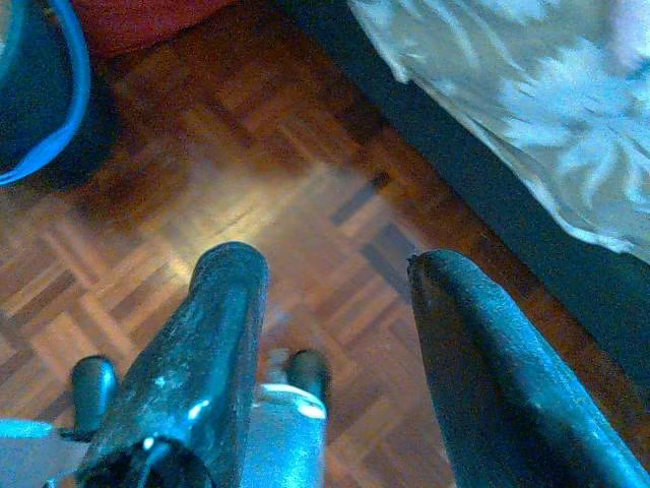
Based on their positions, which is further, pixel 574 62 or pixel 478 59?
pixel 478 59

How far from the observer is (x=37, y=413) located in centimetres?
63.8

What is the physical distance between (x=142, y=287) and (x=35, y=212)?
218 mm

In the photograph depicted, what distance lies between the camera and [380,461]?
25.47 inches

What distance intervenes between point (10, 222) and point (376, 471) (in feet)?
2.361

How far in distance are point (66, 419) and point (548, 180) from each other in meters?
0.764

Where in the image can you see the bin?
(36, 92)

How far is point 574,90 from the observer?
1.108ft

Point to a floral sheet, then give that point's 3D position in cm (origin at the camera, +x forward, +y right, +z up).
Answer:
[528, 113], at (38.6, 19.4, 12.3)

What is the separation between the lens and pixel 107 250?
0.668 m

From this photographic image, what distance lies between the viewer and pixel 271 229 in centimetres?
68.4

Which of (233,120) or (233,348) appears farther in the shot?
(233,120)

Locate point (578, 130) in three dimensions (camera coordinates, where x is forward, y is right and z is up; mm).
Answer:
(367, 230, 102)

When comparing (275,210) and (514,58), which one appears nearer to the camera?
(514,58)

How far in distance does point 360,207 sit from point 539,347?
2.065 feet

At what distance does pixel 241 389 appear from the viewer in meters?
0.064

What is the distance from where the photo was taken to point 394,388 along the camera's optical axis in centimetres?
65.7

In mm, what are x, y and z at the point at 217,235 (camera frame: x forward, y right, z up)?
(675, -180, 11)

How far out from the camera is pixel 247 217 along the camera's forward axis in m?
0.681
